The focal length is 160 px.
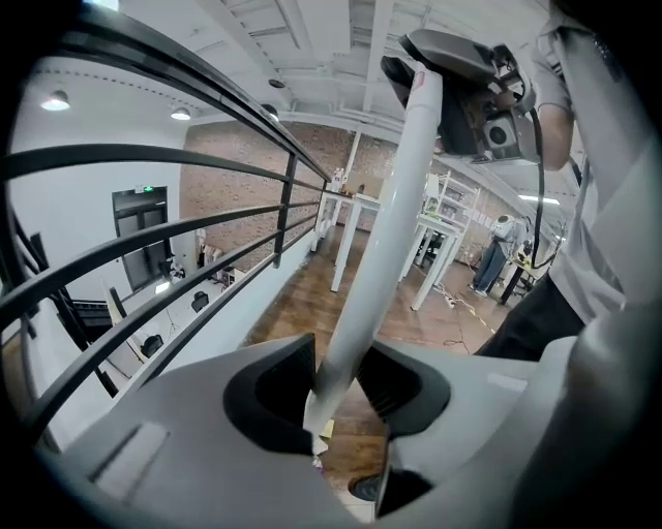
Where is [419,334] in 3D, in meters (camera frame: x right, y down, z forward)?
(0.647, 0.550, 1.008)

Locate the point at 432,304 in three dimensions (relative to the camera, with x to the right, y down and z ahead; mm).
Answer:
(1070, 468, 1461)

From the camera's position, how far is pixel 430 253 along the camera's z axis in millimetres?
2980

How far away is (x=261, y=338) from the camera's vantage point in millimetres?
716

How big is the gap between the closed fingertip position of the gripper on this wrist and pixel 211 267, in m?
0.578

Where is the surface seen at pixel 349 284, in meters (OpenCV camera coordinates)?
(0.155, 0.224, 1.421)

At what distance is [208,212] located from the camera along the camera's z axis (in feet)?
13.997

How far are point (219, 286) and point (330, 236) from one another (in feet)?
14.982

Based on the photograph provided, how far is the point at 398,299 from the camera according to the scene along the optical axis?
1.401 meters

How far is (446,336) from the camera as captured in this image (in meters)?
1.033

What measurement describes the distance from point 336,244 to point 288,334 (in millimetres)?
1863

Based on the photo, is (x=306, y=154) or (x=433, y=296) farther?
(x=433, y=296)

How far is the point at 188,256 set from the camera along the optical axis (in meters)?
4.480

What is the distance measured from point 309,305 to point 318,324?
0.185 m

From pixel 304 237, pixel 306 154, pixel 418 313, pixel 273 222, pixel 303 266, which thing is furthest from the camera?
pixel 273 222

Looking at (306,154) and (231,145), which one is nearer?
(306,154)

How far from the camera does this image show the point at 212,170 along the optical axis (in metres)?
3.747

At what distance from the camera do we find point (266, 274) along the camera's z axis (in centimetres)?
106.2

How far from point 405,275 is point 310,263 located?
1164 mm

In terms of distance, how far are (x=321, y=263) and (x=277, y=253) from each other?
0.652m

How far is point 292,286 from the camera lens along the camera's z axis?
120.2 cm

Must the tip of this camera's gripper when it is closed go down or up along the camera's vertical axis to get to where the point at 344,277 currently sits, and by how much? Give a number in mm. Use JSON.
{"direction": "down", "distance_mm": 116}

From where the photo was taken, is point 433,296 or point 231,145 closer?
point 433,296

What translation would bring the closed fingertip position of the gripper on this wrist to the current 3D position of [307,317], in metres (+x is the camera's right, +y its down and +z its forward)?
(-0.162, 0.307, 0.828)

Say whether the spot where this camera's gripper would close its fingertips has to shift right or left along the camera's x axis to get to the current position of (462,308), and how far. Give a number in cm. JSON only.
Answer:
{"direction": "right", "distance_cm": 156.0}

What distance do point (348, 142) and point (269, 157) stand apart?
2078 millimetres

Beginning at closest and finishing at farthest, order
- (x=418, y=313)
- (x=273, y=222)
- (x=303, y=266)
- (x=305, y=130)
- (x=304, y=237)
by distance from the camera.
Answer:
(x=418, y=313) < (x=303, y=266) < (x=304, y=237) < (x=305, y=130) < (x=273, y=222)
